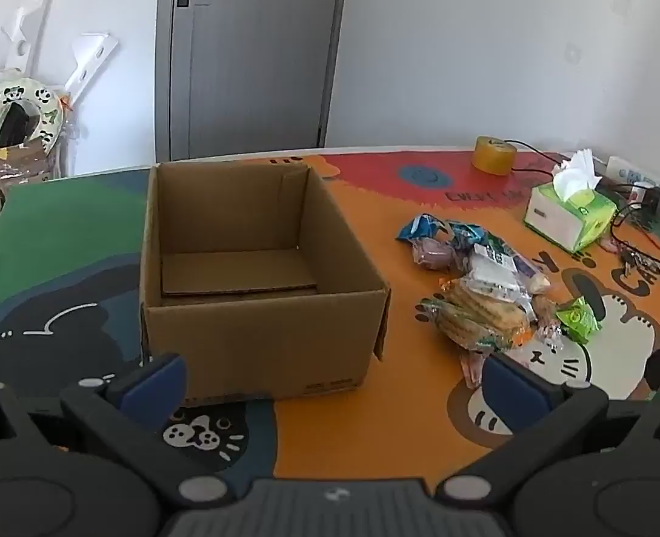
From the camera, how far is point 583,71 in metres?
0.908

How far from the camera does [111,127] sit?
68.27 inches

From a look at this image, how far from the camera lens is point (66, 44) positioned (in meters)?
1.435

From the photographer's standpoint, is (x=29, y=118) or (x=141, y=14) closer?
(x=29, y=118)

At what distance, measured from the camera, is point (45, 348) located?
0.314m

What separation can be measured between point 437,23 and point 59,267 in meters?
1.407

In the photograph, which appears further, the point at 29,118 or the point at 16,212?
the point at 29,118

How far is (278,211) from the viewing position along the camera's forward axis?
43.4cm

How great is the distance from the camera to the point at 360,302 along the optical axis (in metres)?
0.273

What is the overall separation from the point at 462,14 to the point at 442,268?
115.0 cm

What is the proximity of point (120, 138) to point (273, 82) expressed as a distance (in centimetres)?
75.1

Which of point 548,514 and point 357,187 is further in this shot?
point 357,187

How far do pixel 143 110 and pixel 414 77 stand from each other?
3.771ft

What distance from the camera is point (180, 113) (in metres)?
1.861

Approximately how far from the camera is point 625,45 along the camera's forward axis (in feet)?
2.554

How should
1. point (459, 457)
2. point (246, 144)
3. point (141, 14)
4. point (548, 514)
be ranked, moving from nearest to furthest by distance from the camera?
point (548, 514), point (459, 457), point (141, 14), point (246, 144)

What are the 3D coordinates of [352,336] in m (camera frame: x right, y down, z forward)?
(0.014, 0.044, 0.288)

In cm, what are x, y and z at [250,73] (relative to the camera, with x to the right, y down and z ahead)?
(-36.5, -88.3, 190.3)

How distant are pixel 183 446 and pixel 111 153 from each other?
187.3 cm

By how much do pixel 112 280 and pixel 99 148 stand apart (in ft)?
5.496

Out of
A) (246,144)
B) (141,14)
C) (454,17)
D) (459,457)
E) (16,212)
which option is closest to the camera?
(459,457)

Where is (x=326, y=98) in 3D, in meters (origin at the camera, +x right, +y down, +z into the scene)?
(-0.017, -0.841, 2.135)

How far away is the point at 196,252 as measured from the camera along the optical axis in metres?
0.435
